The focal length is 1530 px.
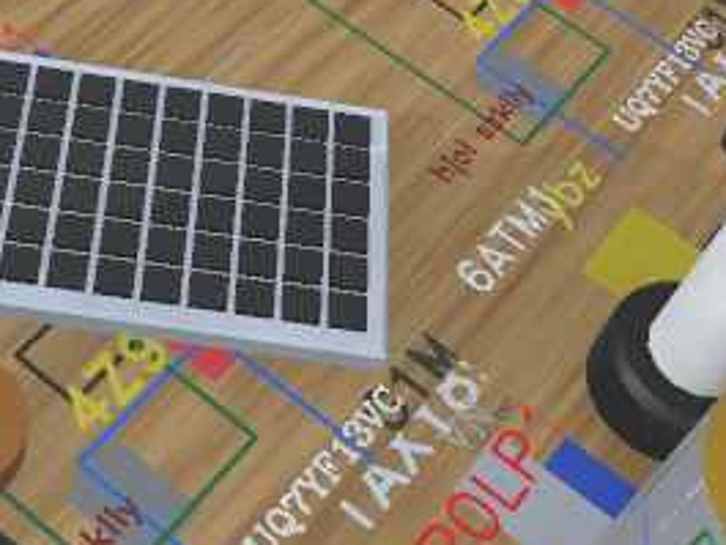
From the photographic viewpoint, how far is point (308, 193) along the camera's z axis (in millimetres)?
650

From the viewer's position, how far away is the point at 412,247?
26.28 inches

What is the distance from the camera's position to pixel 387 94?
0.71 meters

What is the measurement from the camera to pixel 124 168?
63.5cm

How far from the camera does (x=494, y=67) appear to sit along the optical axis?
29.06 inches

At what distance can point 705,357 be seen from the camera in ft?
1.96
